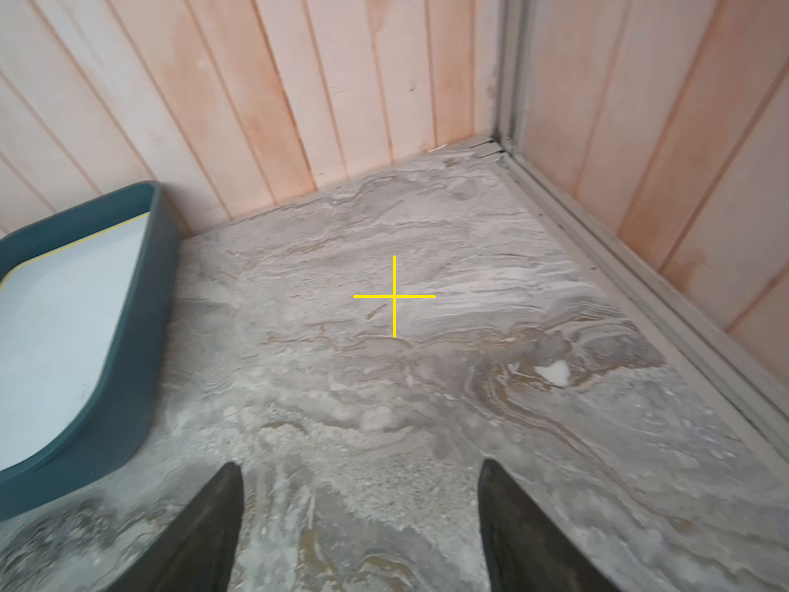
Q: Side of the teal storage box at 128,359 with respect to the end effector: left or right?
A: left
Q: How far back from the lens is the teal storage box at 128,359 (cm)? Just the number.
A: 26.9
